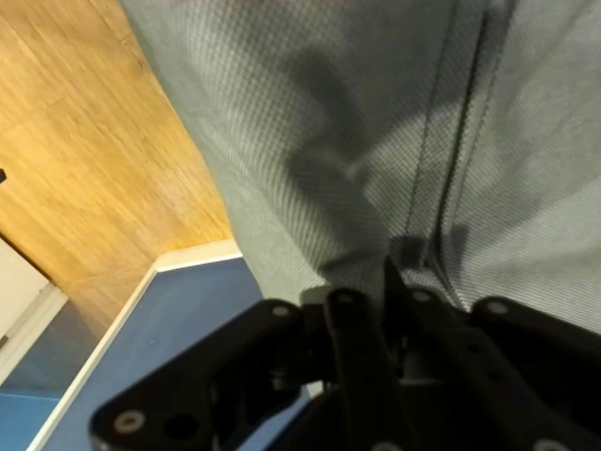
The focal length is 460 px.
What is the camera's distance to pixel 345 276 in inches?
5.49

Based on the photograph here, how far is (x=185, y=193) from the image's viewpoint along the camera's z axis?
139.2 centimetres

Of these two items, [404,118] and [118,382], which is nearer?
[404,118]

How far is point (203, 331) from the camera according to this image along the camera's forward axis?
3.925 ft

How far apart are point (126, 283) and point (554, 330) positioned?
6.323ft

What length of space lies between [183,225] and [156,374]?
145.1 centimetres

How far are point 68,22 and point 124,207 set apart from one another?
613 mm

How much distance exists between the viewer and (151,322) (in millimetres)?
1366

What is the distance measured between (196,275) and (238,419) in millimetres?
1372

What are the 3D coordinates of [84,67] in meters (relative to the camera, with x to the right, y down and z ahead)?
(-0.556, -0.408, 1.159)

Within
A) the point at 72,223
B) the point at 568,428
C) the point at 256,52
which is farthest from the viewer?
the point at 72,223

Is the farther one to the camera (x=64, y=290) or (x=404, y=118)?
(x=64, y=290)

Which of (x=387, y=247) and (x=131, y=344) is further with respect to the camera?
(x=131, y=344)

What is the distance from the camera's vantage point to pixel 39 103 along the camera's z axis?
4.231 feet

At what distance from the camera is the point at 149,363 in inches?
47.80

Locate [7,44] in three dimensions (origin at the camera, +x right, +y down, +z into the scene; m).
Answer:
(-0.770, -0.477, 1.171)

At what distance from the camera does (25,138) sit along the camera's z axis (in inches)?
55.56

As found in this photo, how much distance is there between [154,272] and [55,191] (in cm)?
44.7

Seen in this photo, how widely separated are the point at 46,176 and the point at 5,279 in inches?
26.01

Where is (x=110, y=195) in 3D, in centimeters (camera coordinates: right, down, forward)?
(-63.3, -9.9, 149.8)

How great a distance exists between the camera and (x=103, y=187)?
1480 mm

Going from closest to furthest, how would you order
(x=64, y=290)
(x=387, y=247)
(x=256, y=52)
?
1. (x=256, y=52)
2. (x=387, y=247)
3. (x=64, y=290)

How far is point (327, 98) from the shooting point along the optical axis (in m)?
0.134
